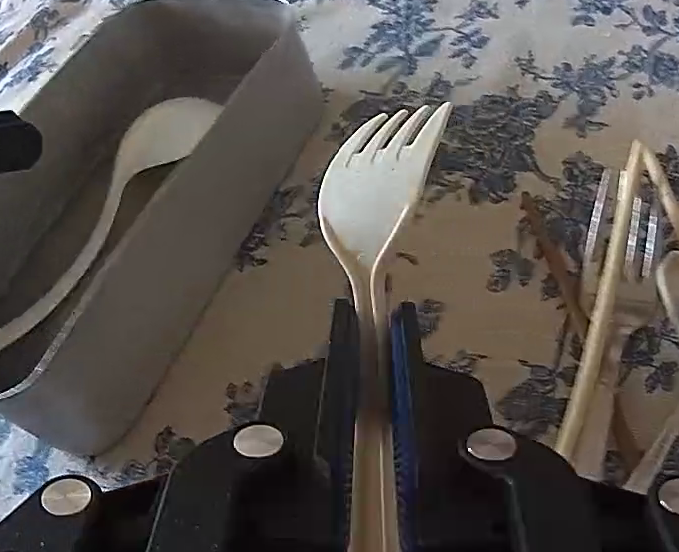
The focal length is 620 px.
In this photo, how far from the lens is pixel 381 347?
11.7 centimetres

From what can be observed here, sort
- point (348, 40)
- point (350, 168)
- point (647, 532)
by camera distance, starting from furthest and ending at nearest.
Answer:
point (348, 40) > point (350, 168) > point (647, 532)

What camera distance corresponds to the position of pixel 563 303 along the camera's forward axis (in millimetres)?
202

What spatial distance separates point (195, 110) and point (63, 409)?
0.152 m

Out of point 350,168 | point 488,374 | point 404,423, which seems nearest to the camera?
point 404,423

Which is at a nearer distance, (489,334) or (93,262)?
(489,334)

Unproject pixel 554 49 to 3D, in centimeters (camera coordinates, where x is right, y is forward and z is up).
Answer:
(10.5, 27.0, 10.8)

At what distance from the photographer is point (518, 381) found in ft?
0.628

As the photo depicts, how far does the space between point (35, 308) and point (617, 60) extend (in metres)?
0.294

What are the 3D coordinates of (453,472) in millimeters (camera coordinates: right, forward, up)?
(16, 83, -28)

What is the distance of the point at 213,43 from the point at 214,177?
11.8 centimetres

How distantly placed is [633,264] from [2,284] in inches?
11.00

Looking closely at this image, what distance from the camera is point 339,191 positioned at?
155 mm

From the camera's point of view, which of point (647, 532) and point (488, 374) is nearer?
point (647, 532)

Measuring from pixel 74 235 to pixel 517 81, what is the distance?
8.88 inches

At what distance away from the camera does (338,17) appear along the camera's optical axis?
1.085 ft

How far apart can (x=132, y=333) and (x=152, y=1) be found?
188 millimetres

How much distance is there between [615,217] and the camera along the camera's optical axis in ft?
0.664

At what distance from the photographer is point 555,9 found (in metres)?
0.286

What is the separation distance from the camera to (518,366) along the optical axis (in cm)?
19.4

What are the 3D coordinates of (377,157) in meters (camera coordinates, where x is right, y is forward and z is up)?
(0.010, 0.165, 0.032)

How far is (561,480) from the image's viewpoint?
7.6 centimetres
